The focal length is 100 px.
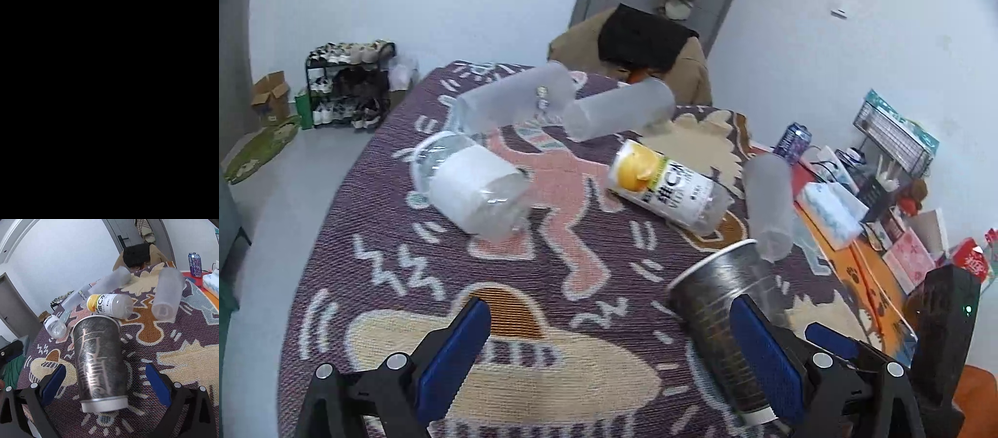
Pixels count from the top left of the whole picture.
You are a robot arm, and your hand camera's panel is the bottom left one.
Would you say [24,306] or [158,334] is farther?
[24,306]

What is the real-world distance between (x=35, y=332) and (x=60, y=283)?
1539 mm

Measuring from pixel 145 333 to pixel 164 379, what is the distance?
0.142m

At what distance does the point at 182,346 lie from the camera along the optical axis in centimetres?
15.2

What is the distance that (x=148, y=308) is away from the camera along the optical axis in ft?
0.860

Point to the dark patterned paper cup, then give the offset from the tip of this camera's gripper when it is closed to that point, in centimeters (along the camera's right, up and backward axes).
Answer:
(100, 362), offset (-0.7, 0.2, 0.4)

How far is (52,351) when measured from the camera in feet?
0.951

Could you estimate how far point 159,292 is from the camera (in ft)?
0.665

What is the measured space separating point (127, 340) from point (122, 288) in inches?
11.12

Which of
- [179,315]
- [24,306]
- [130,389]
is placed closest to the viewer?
[130,389]

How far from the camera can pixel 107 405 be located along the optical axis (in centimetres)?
9.3

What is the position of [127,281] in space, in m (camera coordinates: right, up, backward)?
(0.080, 0.209, -0.418)

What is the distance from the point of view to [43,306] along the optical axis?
222.7 centimetres

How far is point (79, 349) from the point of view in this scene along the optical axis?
0.142 m

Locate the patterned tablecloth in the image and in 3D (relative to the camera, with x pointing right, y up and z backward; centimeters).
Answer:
(189, 362), at (13.4, -5.3, -12.7)

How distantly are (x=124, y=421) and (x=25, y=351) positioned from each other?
1.650 metres

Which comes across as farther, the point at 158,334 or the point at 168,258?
the point at 168,258

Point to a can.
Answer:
(194, 264)

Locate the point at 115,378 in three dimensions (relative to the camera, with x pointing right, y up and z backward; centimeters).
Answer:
(0.8, -6.0, -11.5)

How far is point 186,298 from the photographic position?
0.233 m
